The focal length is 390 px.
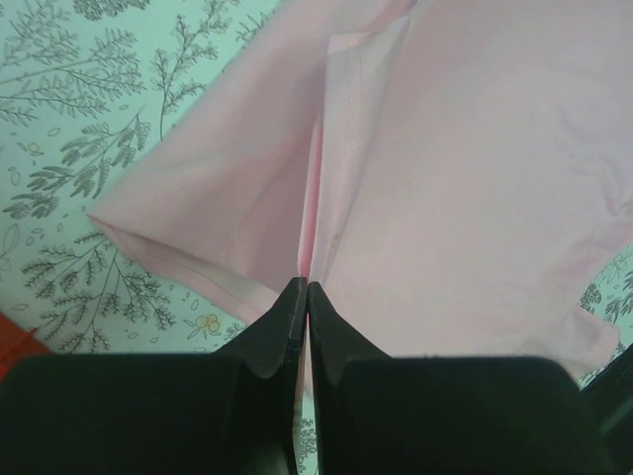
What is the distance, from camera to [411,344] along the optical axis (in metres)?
0.328

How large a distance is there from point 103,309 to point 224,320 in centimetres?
8.6

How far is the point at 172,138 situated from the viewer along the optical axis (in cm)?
26.3

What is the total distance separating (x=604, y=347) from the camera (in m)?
0.369

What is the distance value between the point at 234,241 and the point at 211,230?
0.74 inches

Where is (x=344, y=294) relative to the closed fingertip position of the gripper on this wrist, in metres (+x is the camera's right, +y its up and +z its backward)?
(0.030, -0.024, -0.158)

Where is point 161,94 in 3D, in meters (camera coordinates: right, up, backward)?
(-0.099, 0.098, -0.259)

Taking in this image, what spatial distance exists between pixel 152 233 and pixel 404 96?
0.207m

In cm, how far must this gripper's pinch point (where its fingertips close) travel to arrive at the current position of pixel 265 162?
14.7

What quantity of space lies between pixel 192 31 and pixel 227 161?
0.290ft

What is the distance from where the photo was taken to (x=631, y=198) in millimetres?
346

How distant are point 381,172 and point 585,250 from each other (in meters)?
0.209

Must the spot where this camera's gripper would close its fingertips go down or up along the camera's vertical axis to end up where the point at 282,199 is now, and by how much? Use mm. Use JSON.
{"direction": "up", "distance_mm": 48}

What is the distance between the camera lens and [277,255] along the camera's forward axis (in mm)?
288

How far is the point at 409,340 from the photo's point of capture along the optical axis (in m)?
0.327

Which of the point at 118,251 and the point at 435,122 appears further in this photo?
the point at 435,122

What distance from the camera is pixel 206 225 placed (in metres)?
0.273

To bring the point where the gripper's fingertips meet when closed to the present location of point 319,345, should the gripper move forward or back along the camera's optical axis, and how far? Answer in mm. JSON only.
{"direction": "back", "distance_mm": 65}

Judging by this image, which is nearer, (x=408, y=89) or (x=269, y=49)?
(x=269, y=49)

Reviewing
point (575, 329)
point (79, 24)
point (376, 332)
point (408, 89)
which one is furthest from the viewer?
point (575, 329)

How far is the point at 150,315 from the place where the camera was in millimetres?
283

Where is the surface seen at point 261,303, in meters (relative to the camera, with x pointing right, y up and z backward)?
(-0.036, -0.047, -0.294)

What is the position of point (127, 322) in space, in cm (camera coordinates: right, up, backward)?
(-13.2, -5.9, -28.0)

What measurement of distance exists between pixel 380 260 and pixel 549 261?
6.27 inches

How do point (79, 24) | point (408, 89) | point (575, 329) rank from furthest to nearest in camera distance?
1. point (575, 329)
2. point (408, 89)
3. point (79, 24)

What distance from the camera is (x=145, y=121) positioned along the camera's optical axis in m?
0.260

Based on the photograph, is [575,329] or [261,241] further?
[575,329]
